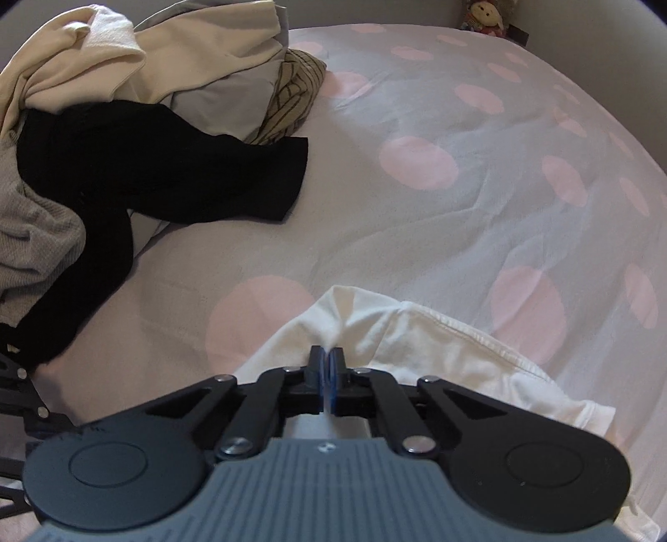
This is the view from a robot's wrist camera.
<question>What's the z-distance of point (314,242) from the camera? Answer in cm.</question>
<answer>around 19.9 centimeters</answer>
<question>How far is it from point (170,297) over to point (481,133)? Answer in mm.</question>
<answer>around 313 millimeters</answer>
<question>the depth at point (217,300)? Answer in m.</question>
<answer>around 0.180 meters</answer>
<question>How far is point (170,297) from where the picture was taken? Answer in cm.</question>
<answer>around 18.0 centimeters</answer>
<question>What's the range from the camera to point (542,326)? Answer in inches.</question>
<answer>around 6.8 inches</answer>
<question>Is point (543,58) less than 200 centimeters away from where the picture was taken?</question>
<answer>yes</answer>
